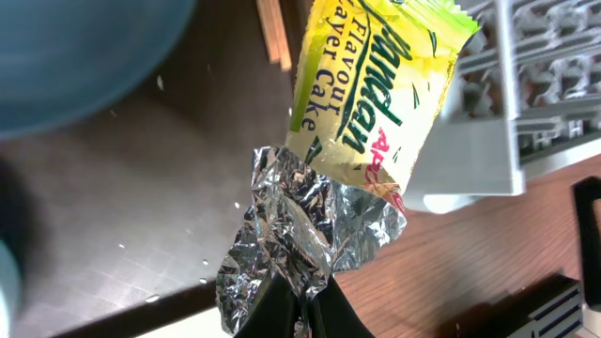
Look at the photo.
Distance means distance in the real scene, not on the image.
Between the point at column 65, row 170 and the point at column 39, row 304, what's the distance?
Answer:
75mm
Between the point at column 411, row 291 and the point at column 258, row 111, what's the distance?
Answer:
212mm
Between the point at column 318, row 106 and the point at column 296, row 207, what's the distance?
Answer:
31mm
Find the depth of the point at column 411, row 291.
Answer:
279mm
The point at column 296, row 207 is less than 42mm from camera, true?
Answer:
No
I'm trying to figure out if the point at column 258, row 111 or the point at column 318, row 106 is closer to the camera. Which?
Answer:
The point at column 318, row 106
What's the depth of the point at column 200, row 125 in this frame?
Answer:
196mm
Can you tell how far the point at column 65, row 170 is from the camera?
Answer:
168mm
